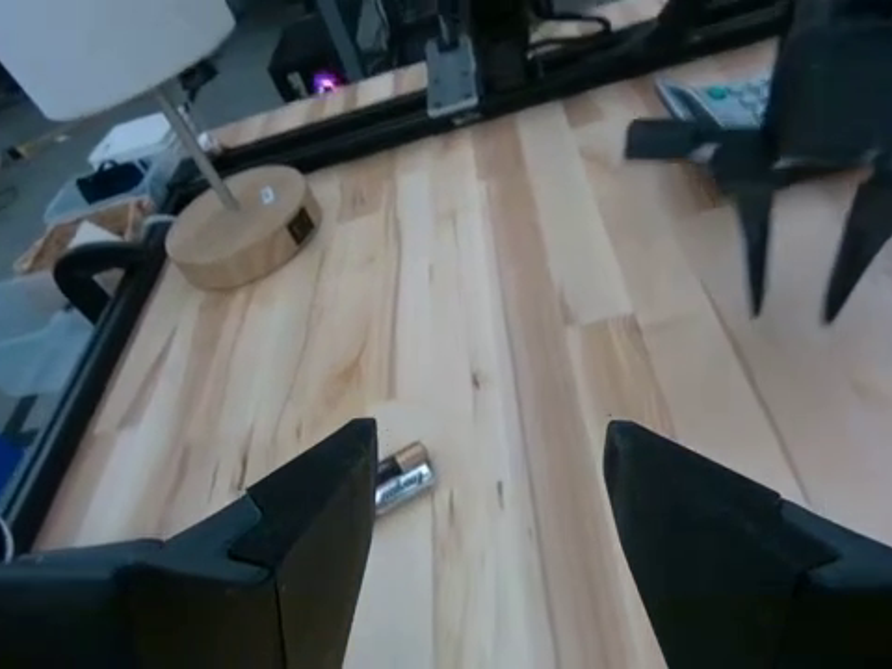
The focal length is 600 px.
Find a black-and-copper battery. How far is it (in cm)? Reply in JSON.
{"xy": [406, 467], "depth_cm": 32.8}
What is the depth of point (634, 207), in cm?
43.8
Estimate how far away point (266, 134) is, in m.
0.710
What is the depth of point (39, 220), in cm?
306.8
